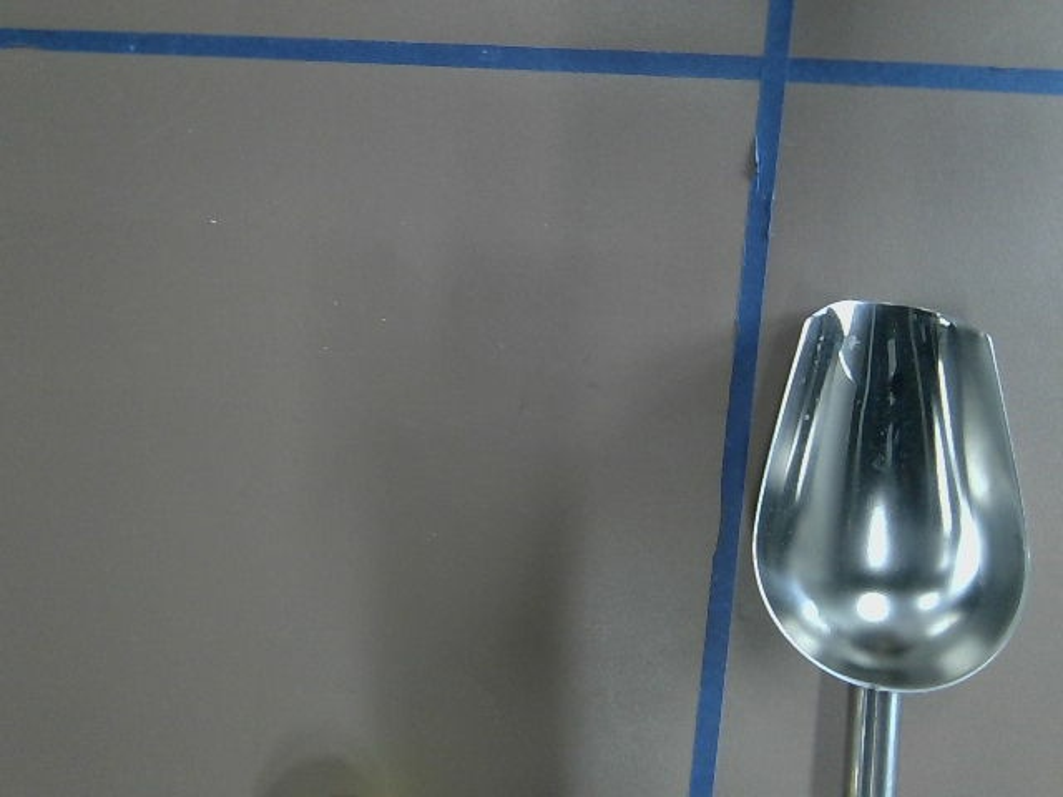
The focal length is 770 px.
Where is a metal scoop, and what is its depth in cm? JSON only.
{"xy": [891, 538], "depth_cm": 29.8}
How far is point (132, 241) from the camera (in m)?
0.352
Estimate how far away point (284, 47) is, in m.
0.342
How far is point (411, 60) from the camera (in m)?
0.335
